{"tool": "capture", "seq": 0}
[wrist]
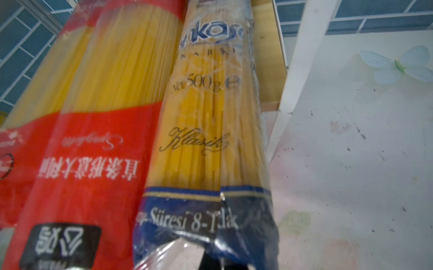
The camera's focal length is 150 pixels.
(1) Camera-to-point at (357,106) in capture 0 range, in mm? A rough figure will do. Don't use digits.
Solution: two hundred sixty-eight millimetres
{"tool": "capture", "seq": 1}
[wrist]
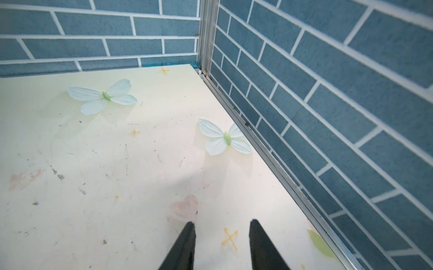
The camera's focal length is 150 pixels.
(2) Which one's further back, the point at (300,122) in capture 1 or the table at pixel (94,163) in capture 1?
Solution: the point at (300,122) in capture 1
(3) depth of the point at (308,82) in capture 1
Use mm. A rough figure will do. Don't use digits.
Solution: two hundred forty-two millimetres
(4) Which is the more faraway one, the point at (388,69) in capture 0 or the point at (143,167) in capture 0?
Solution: the point at (388,69) in capture 0
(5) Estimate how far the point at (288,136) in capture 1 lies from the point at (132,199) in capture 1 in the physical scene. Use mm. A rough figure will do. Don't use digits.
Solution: two hundred eighty-two millimetres
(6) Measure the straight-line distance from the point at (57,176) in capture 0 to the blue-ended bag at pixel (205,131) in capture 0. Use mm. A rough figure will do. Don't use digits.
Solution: eighty-nine millimetres
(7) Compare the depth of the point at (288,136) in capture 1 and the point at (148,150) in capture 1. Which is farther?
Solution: the point at (288,136) in capture 1
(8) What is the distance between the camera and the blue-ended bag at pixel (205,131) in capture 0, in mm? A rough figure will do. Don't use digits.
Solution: eighty-seven millimetres
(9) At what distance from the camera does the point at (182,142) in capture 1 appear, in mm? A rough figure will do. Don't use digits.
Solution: two hundred sixty-seven millimetres
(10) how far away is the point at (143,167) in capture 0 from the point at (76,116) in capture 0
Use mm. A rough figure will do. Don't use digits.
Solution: sixty millimetres
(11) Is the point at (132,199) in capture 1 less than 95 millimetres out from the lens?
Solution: nope
